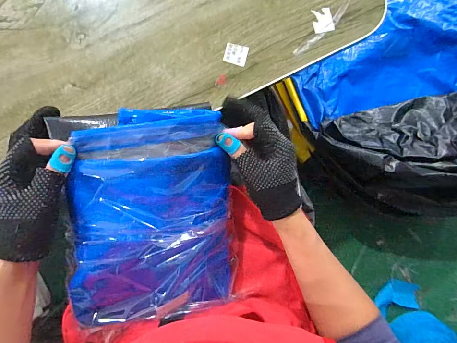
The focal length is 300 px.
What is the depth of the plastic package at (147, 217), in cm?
34.6
